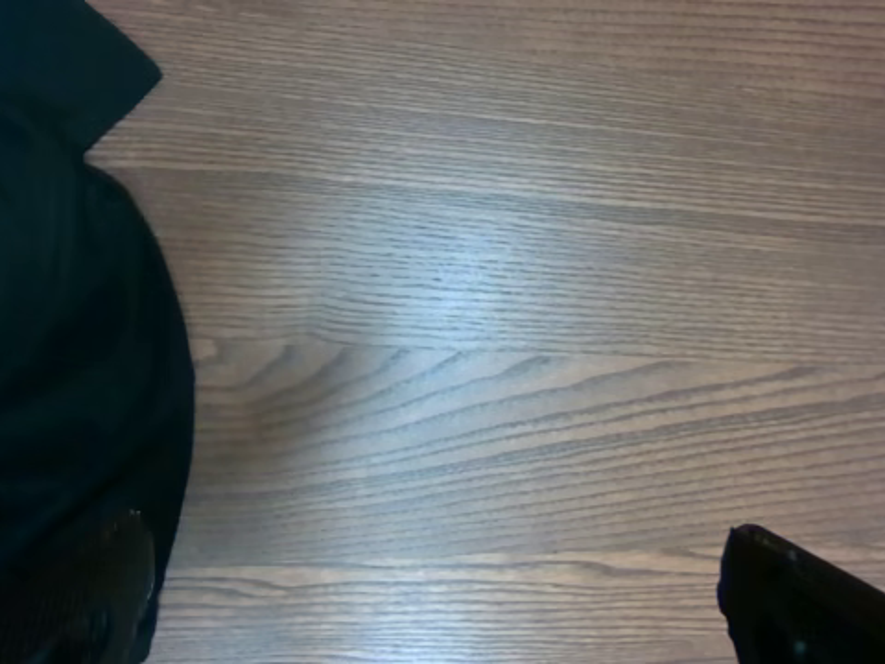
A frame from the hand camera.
Distance of the black garment located at (23,367) from the gripper fingertips? (in cm)

around 27.9 centimetres

